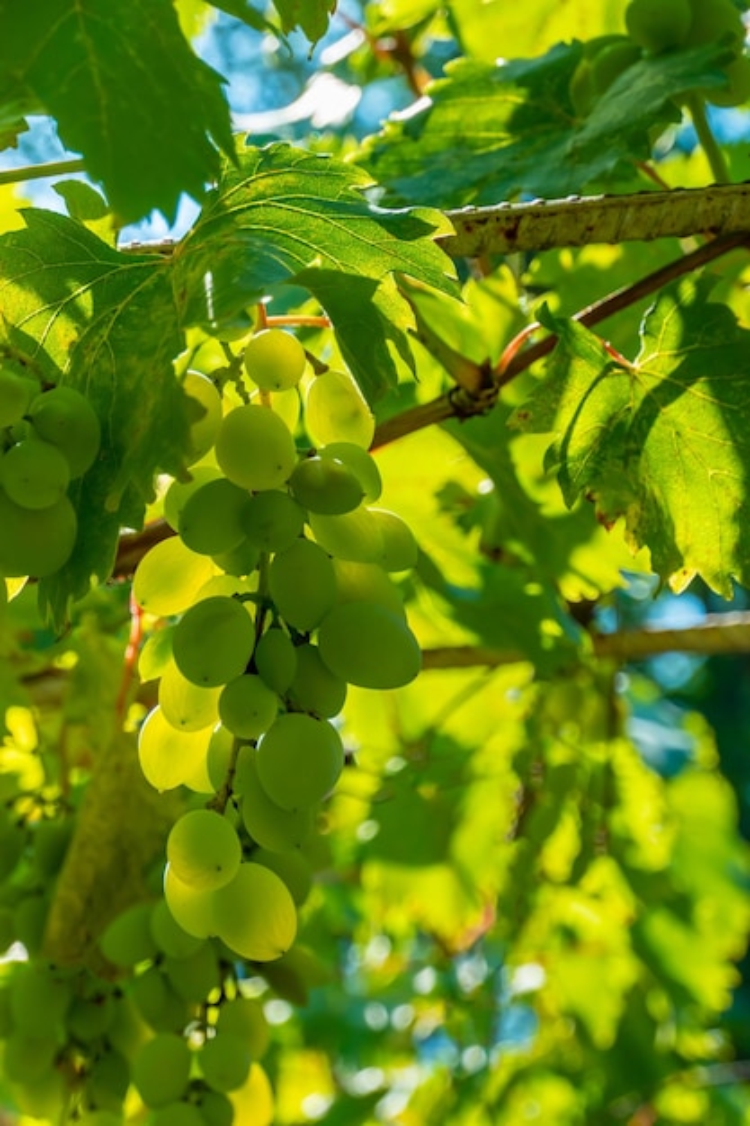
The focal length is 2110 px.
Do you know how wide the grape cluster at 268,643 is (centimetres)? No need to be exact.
I'd put it at 6 centimetres.
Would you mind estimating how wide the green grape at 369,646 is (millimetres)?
Looks like 24 millimetres.
